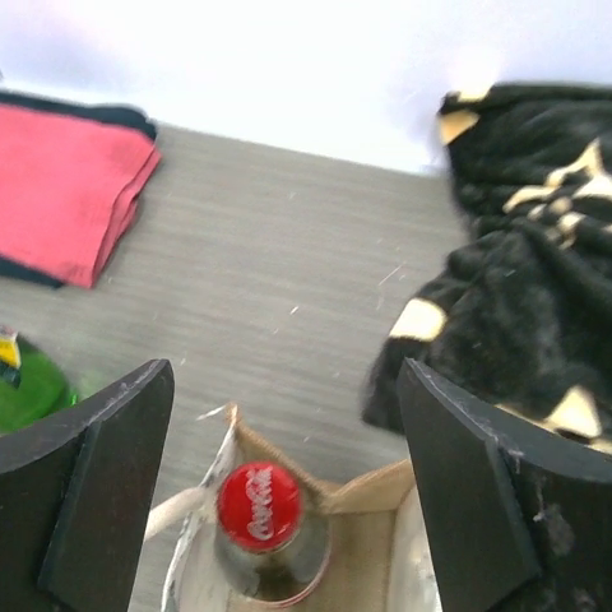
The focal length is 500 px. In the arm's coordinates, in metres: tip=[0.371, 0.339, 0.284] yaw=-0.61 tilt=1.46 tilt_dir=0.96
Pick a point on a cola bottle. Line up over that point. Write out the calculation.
Cola bottle: pixel (274, 542)
Going straight down, the gripper lands at: (292, 477)
Error right in the picture ≈ -0.004 m
Error up in the picture ≈ -0.043 m
Picture right, in the arm's axes = (cos(yaw), sin(yaw)) = (cos(-0.61), sin(-0.61)) = (0.820, -0.573)
Picture up, in the arm's axes = (-sin(yaw), cos(yaw)) = (0.573, 0.820)
Move = error right × picture right + error up × picture up = -0.004 × (0.820, -0.573) + (-0.043) × (0.573, 0.820) = (-0.028, -0.033) m
Goal = tip + move = (0.371, 0.339) + (-0.028, -0.033) = (0.343, 0.306) m
Length of the move = √((-0.028)² + (-0.033)²) = 0.043 m
Lined up before moving (within 0.02 m)? 0.043 ≥ 0.02, so no
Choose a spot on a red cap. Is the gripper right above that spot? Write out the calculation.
Red cap: pixel (260, 496)
Going straight down, the gripper lands at: (292, 477)
Error right in the picture ≈ -0.008 m
Error up in the picture ≈ -0.030 m
Picture right, in the arm's axes = (cos(yaw), sin(yaw)) = (cos(-0.61), sin(-0.61)) = (0.820, -0.573)
Picture up, in the arm's axes = (-sin(yaw), cos(yaw)) = (0.573, 0.820)
Move = error right × picture right + error up × picture up = -0.008 × (0.820, -0.573) + (-0.030) × (0.573, 0.820) = (-0.024, -0.020) m
Goal = tip + move = (0.371, 0.339) + (-0.024, -0.020) = (0.347, 0.319) m
Length of the move = √((-0.024)² + (-0.020)²) = 0.031 m
Lined up (within 0.02 m)? 0.031 ≥ 0.02, so no
